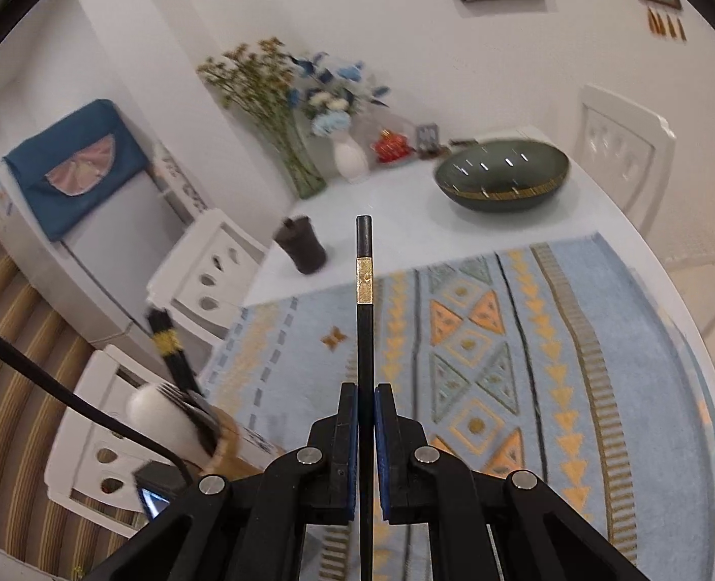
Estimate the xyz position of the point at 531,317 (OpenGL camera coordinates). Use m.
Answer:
(0.213, -0.030, -0.340)

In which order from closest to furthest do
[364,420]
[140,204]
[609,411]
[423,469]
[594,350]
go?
[423,469], [364,420], [609,411], [594,350], [140,204]

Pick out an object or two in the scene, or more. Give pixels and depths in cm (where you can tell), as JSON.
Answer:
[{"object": "blue patterned mat", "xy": [483, 360], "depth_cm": 32.3}, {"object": "dark cup", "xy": [301, 246], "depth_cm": 57.0}, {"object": "single black chopstick", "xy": [364, 279]}, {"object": "white utensil", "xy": [161, 418], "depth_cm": 23.9}, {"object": "black cable", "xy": [52, 390]}, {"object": "wide dark bowl", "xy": [501, 177], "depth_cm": 53.9}]

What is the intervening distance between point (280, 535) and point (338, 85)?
93.1 cm

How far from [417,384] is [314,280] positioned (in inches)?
12.52

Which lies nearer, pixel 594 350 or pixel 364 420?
pixel 364 420

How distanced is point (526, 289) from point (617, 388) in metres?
0.184

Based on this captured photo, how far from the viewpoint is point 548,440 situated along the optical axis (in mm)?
231

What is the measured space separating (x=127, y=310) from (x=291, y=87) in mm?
880

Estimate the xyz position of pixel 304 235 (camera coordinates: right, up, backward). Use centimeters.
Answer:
(-9.7, 10.1, -56.4)

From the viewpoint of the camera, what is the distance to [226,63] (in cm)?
60.2

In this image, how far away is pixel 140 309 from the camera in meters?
0.911

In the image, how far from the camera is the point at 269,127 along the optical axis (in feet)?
2.627

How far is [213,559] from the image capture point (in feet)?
0.140

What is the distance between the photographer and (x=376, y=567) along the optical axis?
20.5cm

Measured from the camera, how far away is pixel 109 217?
813mm

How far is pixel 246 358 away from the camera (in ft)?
1.645

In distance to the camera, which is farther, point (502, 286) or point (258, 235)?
point (258, 235)
